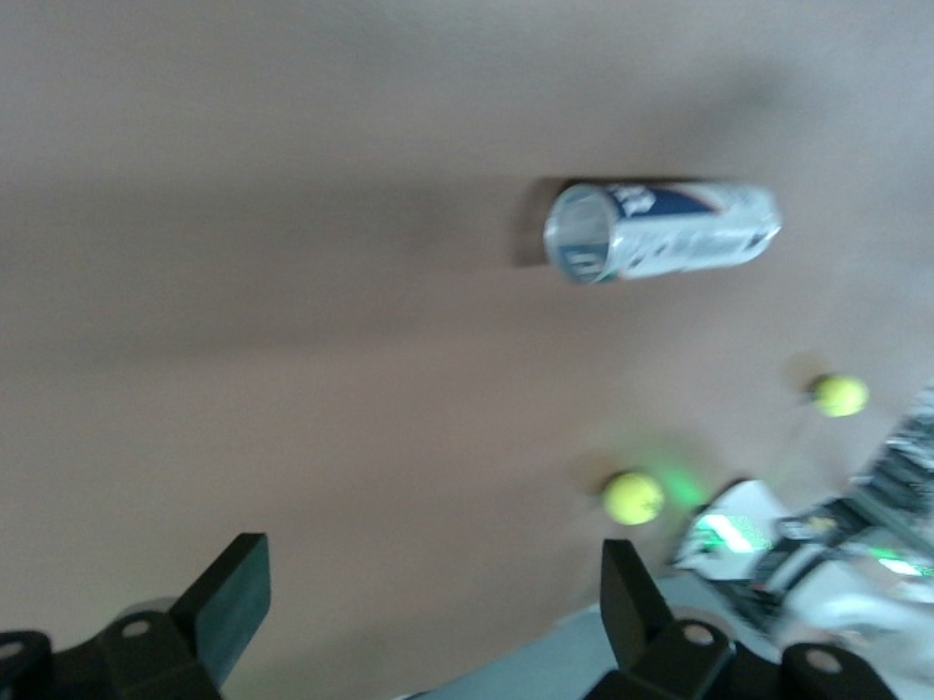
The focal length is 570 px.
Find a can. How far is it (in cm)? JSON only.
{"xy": [607, 232], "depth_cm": 41.7}
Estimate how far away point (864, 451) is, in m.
1.31
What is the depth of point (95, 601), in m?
0.44
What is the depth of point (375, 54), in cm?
32.6
